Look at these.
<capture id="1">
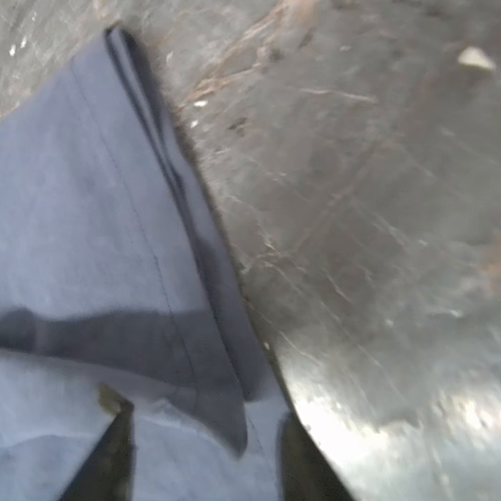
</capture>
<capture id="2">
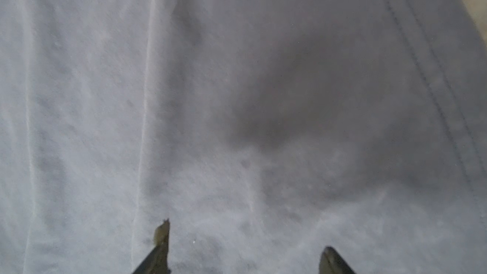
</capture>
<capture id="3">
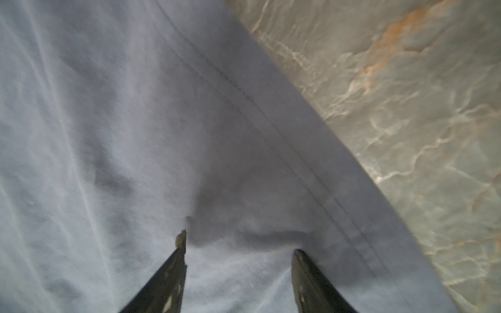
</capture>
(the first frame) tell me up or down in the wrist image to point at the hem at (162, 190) up
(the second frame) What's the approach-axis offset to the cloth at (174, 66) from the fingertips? 0.066 m
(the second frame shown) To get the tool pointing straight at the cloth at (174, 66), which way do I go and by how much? 0.036 m to the left, 0.050 m up
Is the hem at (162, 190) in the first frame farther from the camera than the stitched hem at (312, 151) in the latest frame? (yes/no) yes
